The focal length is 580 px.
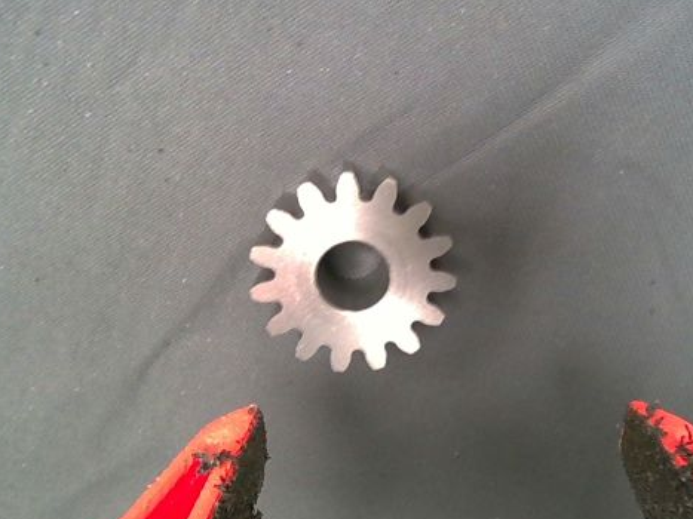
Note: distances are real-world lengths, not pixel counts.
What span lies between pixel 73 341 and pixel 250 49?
0.266 ft

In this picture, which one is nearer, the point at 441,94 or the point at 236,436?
the point at 236,436

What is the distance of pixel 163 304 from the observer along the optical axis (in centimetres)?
14.1

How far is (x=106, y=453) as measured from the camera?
15.0cm

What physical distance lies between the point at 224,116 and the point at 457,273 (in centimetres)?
6.5

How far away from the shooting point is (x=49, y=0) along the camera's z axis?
12.7 centimetres

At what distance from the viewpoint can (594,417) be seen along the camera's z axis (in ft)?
0.48

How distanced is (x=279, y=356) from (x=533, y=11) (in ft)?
0.33

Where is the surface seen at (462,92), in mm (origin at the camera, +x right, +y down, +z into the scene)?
(26, -38, 130)

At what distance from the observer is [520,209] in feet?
0.44

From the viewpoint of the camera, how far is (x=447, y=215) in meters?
0.14

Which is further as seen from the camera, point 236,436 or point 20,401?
point 20,401

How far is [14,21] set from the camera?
0.419 feet

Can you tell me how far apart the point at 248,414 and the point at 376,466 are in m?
0.07

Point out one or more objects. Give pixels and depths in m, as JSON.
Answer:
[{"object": "planetary gear", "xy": [352, 289], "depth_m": 0.132}]

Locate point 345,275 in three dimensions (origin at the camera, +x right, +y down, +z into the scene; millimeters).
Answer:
(0, 4, 139)

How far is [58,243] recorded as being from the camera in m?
0.14
